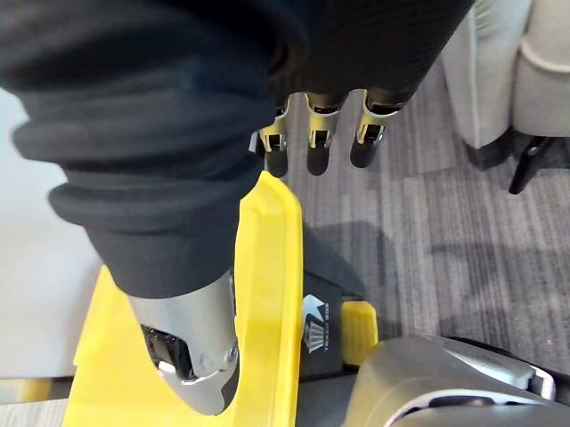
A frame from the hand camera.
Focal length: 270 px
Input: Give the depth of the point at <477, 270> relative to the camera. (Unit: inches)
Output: About 20.9 inches from the camera.
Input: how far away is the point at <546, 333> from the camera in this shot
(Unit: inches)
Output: Depth: 17.6 inches.
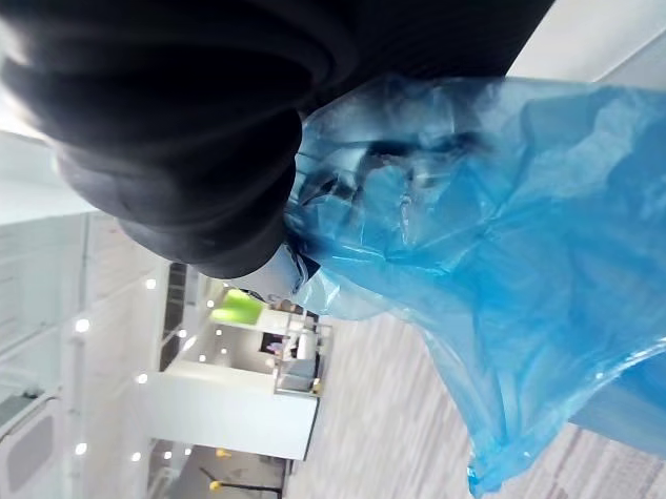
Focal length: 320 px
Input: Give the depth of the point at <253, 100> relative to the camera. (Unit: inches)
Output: About 4.8 inches from the camera.
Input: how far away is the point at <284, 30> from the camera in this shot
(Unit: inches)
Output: Depth: 4.5 inches.
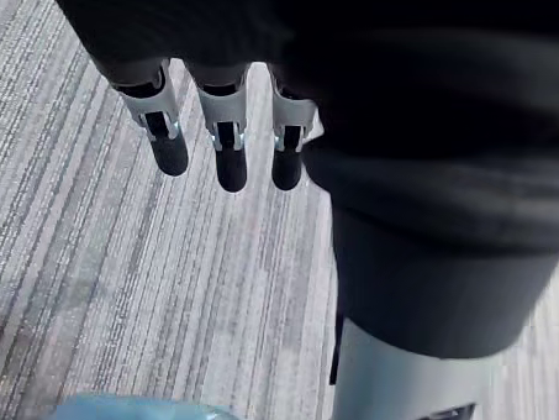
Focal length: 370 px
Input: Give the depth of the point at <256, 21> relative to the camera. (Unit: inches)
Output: About 2.6 inches from the camera.
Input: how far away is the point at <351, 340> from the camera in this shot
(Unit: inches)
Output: Depth: 3.0 inches.
